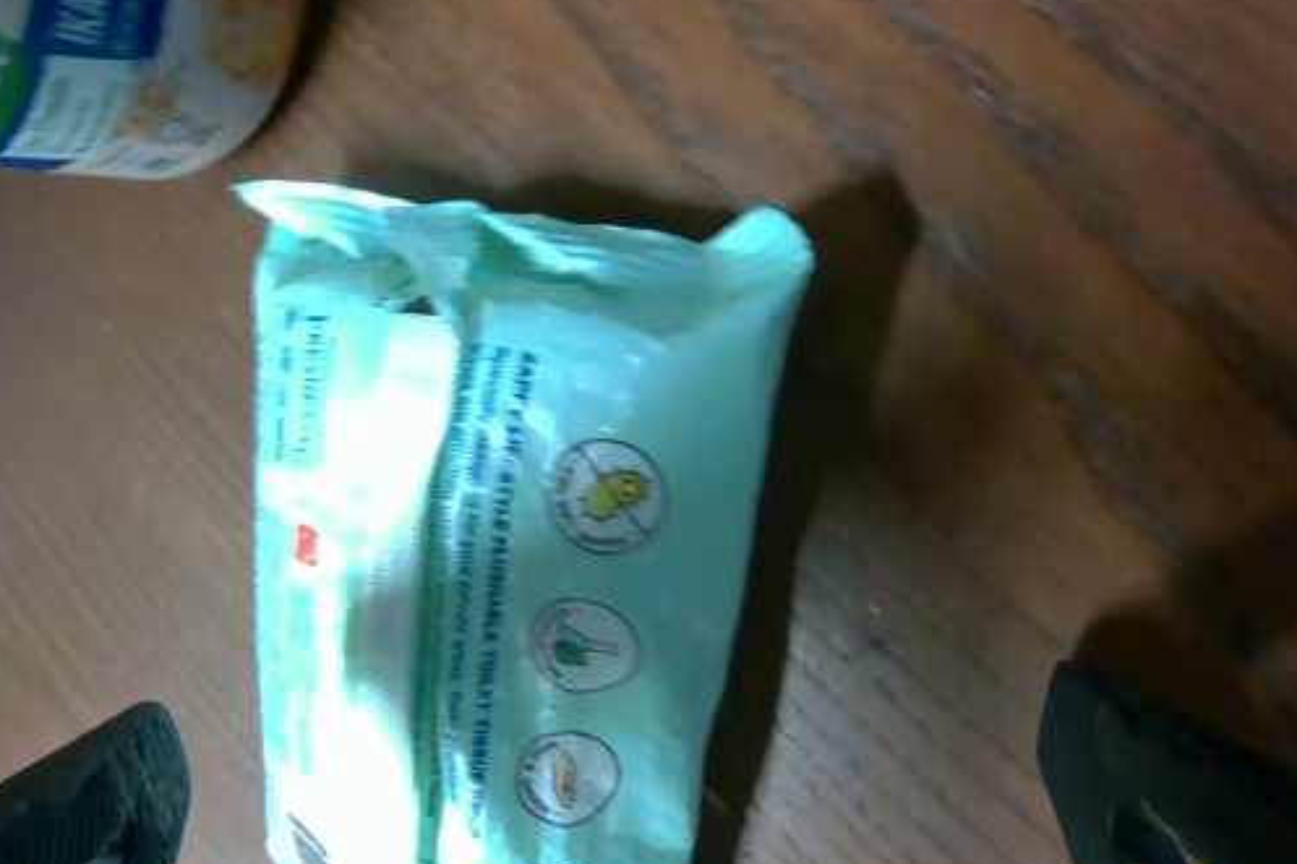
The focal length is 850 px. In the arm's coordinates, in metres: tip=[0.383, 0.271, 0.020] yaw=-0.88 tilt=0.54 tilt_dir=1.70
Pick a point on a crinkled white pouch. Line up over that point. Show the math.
Crinkled white pouch: at (512, 439)
Going straight down, the gripper lands at: (604, 742)
Error right in the picture ≈ -0.008 m
Error up in the picture ≈ 0.035 m
Picture right, in the arm's axes = (cos(yaw), sin(yaw)) = (cos(-0.88), sin(-0.88)) = (0.637, -0.771)
Picture up, in the arm's axes = (-sin(yaw), cos(yaw)) = (0.771, 0.637)
Move = error right × picture right + error up × picture up = -0.008 × (0.637, -0.771) + 0.035 × (0.771, 0.637) = (0.022, 0.028) m
Goal = tip + move = (0.383, 0.271) + (0.022, 0.028) = (0.405, 0.299) m
Length of the move = √(0.022² + 0.028²) = 0.036 m
Already lined up (within 0.02 m)? 0.036 ≥ 0.02, so no
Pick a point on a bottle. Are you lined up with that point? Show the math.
Bottle: at (71, 77)
Going straight down, the gripper lands at: (604, 742)
Error right in the picture ≈ -0.070 m
Error up in the picture ≈ 0.079 m
Picture right, in the arm's axes = (cos(yaw), sin(yaw)) = (cos(-0.88), sin(-0.88)) = (0.637, -0.771)
Picture up, in the arm's axes = (-sin(yaw), cos(yaw)) = (0.771, 0.637)
Move = error right × picture right + error up × picture up = -0.070 × (0.637, -0.771) + 0.079 × (0.771, 0.637) = (0.016, 0.104) m
Goal = tip + move = (0.383, 0.271) + (0.016, 0.104) = (0.399, 0.375) m
Length of the move = √(0.016² + 0.104²) = 0.105 m
Lined up (within 0.02 m)? 0.105 ≥ 0.02, so no
